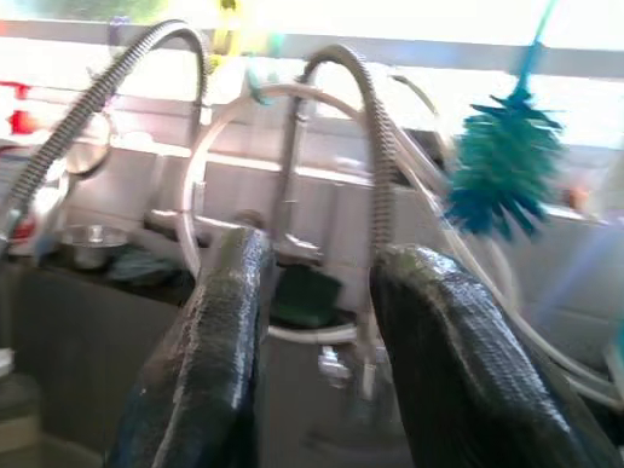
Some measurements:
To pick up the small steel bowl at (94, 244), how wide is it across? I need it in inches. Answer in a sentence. The small steel bowl at (94, 244) is approximately 2.6 in in width.
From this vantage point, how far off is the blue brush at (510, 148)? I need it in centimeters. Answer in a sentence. The range from the camera to the blue brush at (510, 148) is 27.0 cm.
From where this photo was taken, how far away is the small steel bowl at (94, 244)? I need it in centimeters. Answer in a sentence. The small steel bowl at (94, 244) appears at a camera distance of 52.6 cm.
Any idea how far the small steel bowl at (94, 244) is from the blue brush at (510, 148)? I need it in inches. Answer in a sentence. Measured point to point, the small steel bowl at (94, 244) and the blue brush at (510, 148) are 16.4 in apart.
